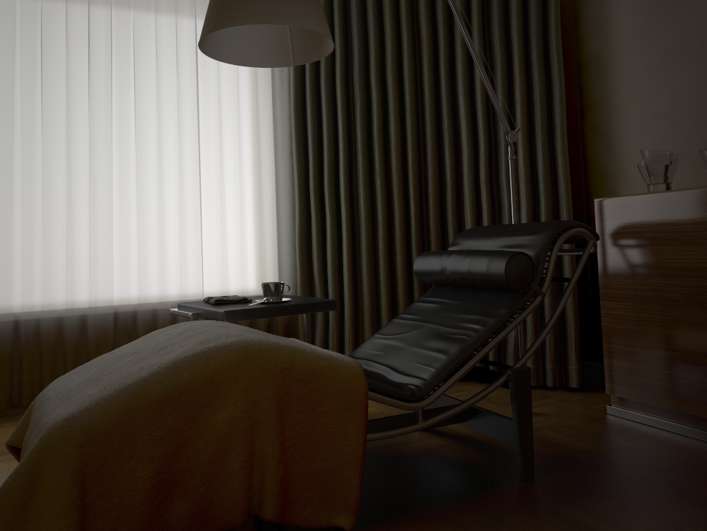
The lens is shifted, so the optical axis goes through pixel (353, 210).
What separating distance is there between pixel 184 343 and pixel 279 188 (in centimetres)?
196

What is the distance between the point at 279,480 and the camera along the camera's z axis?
1.48 meters

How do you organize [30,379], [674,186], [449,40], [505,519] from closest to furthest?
[505,519] → [674,186] → [30,379] → [449,40]

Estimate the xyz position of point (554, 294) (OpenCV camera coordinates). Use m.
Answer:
(0.98, 0.41, 2.97)

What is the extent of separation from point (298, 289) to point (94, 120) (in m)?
1.40

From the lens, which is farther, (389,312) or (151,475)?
(389,312)

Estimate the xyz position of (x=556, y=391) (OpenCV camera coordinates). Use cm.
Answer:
(98, 87, 293)

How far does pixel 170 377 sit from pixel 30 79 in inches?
86.6

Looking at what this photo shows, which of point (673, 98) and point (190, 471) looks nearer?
point (190, 471)

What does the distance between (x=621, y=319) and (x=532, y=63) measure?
1.36 metres

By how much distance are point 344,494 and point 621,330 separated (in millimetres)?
1440

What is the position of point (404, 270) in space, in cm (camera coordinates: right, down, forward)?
(27, 32, 327)

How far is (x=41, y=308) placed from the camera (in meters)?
2.97

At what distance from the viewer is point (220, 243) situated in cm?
336

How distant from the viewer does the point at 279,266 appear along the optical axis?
3.48m

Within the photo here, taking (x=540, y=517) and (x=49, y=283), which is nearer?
(x=540, y=517)

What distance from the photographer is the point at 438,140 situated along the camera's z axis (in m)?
3.30

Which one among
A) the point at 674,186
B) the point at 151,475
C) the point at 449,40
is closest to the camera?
the point at 151,475

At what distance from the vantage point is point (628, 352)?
243cm

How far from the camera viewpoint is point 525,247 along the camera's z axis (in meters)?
2.08

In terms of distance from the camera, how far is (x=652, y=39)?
282cm

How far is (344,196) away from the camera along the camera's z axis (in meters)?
3.34

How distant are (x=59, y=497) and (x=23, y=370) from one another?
1.88 meters
